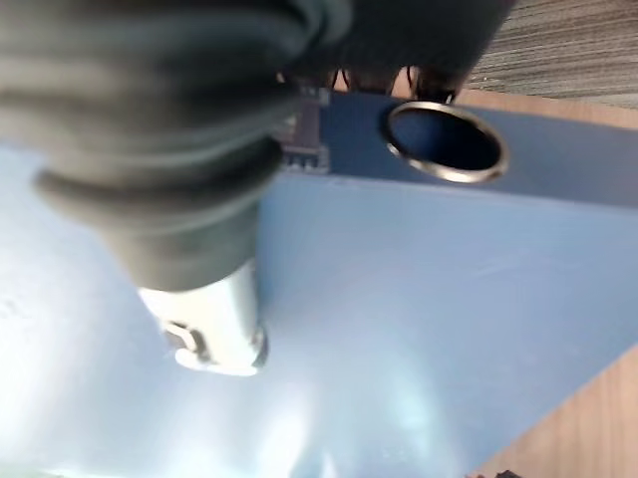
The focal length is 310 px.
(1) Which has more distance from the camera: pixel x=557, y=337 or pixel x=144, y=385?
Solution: pixel x=144, y=385
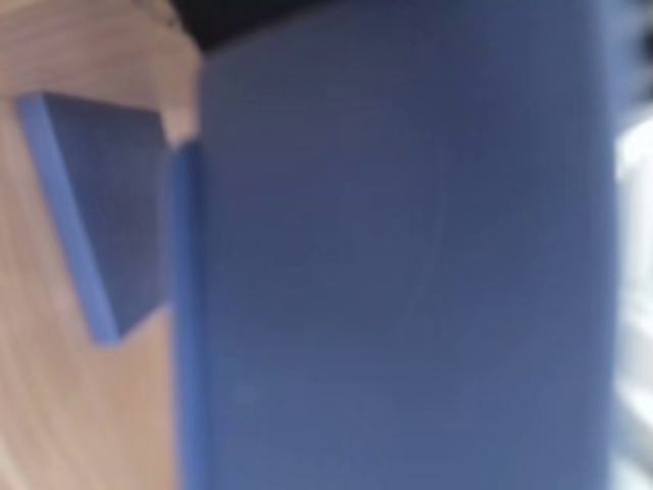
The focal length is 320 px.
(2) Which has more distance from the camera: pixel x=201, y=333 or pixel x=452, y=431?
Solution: pixel x=201, y=333
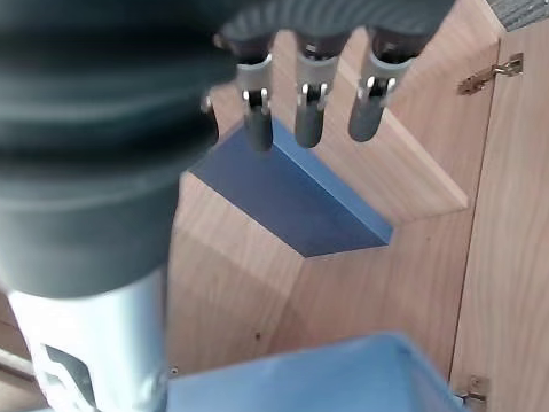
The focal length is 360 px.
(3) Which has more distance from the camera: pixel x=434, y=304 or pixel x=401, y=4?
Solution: pixel x=434, y=304
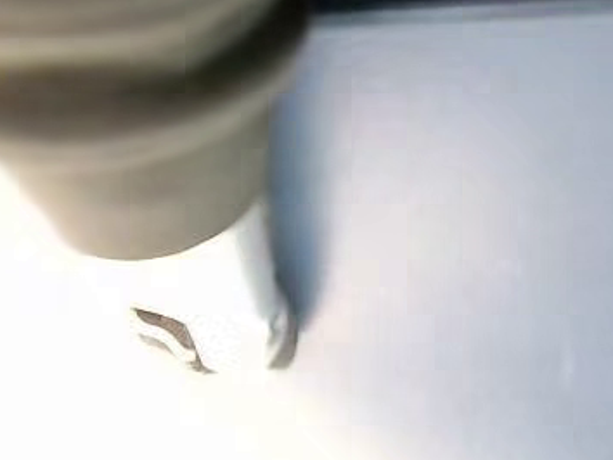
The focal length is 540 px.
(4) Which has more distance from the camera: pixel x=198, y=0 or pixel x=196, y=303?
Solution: pixel x=196, y=303
